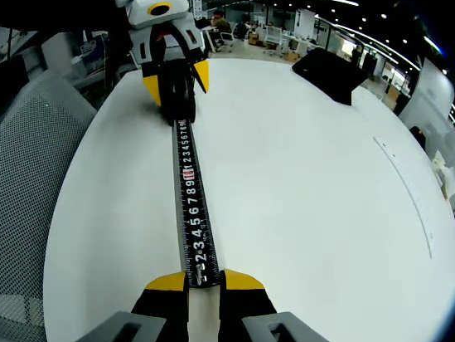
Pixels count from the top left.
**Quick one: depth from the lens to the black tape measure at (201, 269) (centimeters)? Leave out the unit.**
11.7

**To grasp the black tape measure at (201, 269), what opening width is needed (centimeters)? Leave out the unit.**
2.3

